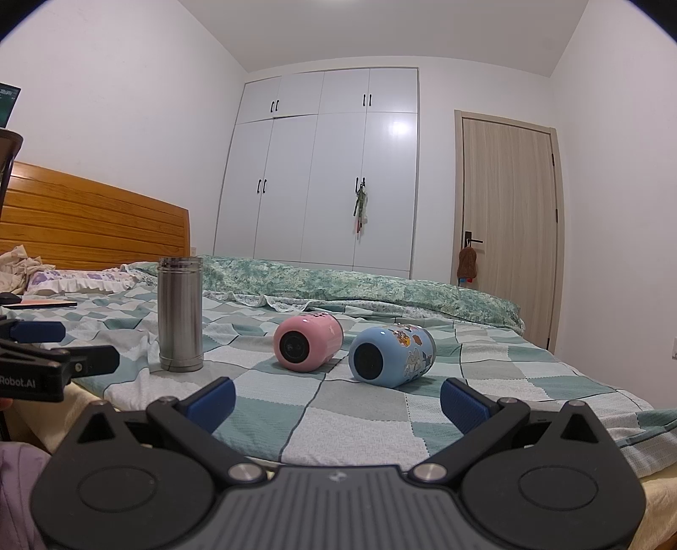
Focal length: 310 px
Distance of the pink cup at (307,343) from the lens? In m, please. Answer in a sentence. Relative to the camera, the pink cup at (307,343) sits at a depth of 0.42 meters.
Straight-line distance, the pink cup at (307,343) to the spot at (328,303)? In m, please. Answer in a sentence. distance from the pink cup at (307,343) to the spot at (328,303) is roughly 0.72 meters
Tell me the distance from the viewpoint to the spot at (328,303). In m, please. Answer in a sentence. The depth of the spot at (328,303) is 1.14 meters.
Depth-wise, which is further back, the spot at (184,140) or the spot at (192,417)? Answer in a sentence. Of the pair the spot at (184,140) and the spot at (192,417), the one farther out is the spot at (184,140).
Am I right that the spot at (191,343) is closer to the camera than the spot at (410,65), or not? yep
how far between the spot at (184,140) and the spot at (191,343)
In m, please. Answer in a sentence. The real-world distance between the spot at (184,140) and the spot at (191,343) is approximately 2.39 meters.
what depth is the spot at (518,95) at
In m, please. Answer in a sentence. Relative to the camera, the spot at (518,95) sits at a depth of 1.99 meters.
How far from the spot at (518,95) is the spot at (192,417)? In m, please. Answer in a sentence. The vector from the spot at (192,417) to the spot at (518,95) has a length of 3.15 meters.
